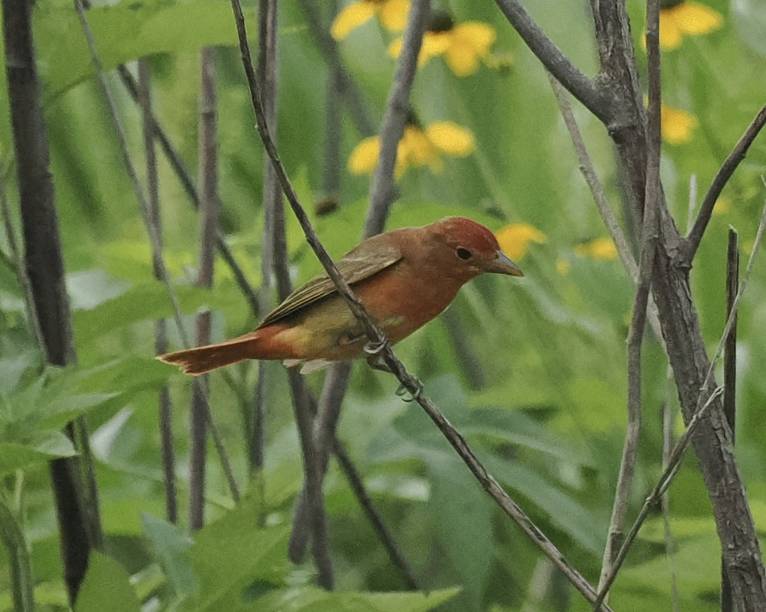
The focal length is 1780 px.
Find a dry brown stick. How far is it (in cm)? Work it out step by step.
Position in the image: (204, 280)
Endpoints: (193, 529), (208, 46)
Span in the image = sqrt((208 - 193)**2 + (529 - 46)**2) = 483 px
Real span ~ 23.4 cm
Distance from the camera = focal length * real span / span in the image = 1780 * 23.4 / 483 = 86.2 cm
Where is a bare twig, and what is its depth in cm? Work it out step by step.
Position in the image: (160, 321)
Endpoints: (145, 57), (172, 521)
Span in the image = sqrt((172 - 145)**2 + (521 - 57)**2) = 465 px
Real span ~ 22.2 cm
Distance from the camera = focal length * real span / span in the image = 1780 * 22.2 / 465 = 85.0 cm
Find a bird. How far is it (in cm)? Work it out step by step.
Position in the image: (380, 287)
Endpoints: (187, 373), (494, 241)
Span in the image = sqrt((494 - 187)**2 + (373 - 241)**2) = 334 px
Real span ~ 15.1 cm
Distance from the camera = focal length * real span / span in the image = 1780 * 15.1 / 334 = 80.5 cm
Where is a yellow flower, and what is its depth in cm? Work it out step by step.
Position in the image: (416, 149)
Endpoints: (348, 161), (472, 136)
Span in the image = sqrt((472 - 348)**2 + (161 - 136)**2) = 126 px
Real span ~ 8.0 cm
Distance from the camera = focal length * real span / span in the image = 1780 * 8.0 / 126 = 113.0 cm
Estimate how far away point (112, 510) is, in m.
0.887
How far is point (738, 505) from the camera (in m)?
0.613
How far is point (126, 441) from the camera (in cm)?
93.3
